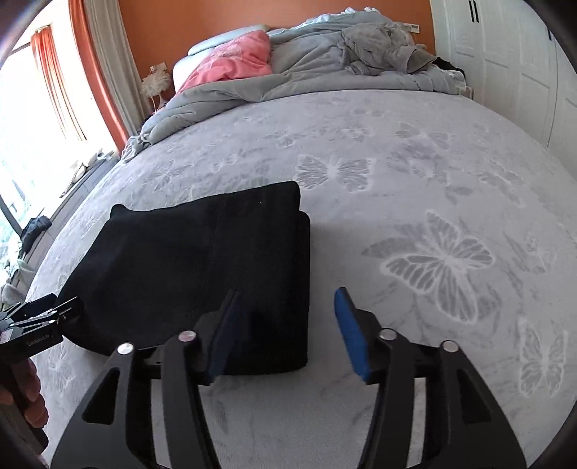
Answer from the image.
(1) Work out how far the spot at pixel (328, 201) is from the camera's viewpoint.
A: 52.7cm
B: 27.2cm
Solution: B
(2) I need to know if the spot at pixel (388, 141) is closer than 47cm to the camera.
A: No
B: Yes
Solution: B
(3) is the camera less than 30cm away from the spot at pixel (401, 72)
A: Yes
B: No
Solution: B
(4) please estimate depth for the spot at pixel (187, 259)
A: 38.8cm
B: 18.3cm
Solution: B
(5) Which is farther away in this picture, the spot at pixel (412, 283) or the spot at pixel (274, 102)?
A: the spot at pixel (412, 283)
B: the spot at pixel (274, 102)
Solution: B
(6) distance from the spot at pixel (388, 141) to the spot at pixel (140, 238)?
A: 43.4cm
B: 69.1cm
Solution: A
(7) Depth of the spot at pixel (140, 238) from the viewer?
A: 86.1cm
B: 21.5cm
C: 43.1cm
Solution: B
